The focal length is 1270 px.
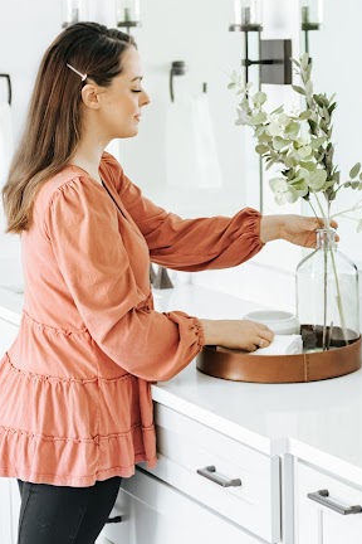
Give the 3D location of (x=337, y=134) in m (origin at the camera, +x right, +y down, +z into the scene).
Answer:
(0.34, -0.30, 2.73)

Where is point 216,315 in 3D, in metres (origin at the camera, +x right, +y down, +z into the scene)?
(0.08, 0.10, 2.94)

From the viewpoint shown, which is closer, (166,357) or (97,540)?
(166,357)

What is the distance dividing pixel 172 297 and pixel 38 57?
1.02m

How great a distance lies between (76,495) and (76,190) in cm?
56

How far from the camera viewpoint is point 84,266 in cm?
224

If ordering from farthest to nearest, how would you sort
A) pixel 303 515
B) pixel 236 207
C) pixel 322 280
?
pixel 236 207 > pixel 322 280 > pixel 303 515

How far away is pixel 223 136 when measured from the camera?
3.17 meters

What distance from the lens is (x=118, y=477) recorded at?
2430 millimetres

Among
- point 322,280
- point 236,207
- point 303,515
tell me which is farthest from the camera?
point 236,207

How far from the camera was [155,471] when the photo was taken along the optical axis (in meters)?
2.45

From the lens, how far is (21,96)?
3.77 metres

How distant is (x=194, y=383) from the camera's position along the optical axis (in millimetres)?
2414

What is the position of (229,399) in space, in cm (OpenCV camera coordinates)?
(9, 23, 229)

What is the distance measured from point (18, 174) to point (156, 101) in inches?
42.2

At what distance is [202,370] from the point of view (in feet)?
8.10

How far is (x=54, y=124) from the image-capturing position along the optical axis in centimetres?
237

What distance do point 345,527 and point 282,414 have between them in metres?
0.28

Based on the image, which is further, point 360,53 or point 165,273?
point 165,273

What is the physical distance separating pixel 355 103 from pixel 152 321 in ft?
2.36

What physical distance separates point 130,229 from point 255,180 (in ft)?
2.40

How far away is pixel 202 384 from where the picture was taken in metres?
2.40

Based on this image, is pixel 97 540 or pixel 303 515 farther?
pixel 97 540
